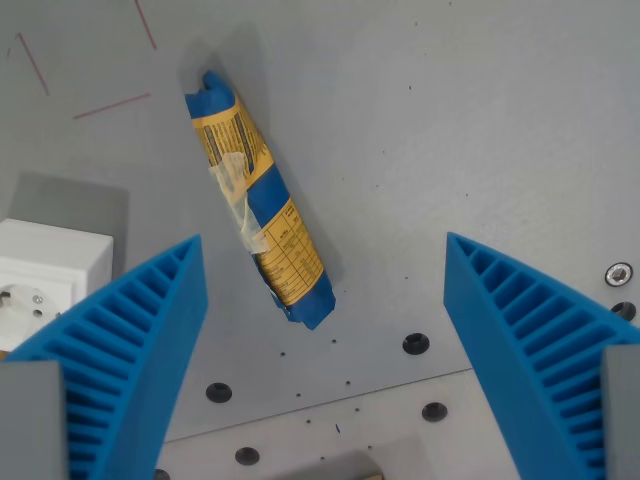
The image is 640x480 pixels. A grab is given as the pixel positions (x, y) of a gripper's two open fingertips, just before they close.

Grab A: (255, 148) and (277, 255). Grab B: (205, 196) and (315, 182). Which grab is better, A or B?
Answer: B

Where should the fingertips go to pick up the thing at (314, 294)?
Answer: [[219, 220], [305, 184]]

